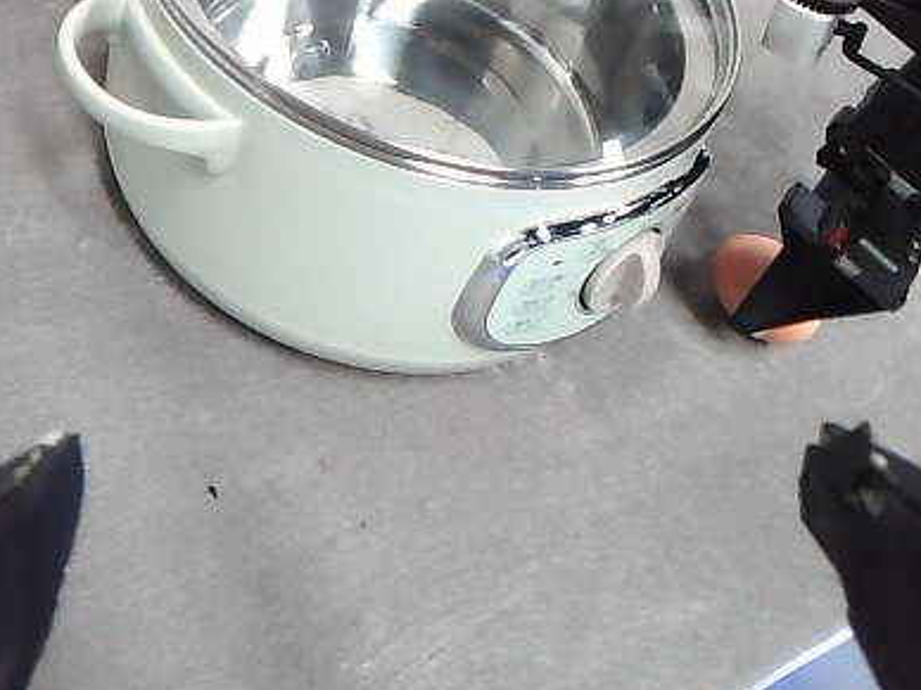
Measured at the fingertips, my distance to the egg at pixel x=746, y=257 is 15.9 inches.
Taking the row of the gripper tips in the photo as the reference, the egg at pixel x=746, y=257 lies above it.
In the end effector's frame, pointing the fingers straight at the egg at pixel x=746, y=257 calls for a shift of 5.5 inches to the right and 4.4 inches down.
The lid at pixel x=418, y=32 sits 16.3 inches from the gripper's fingertips.
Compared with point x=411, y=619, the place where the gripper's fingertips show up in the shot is higher.
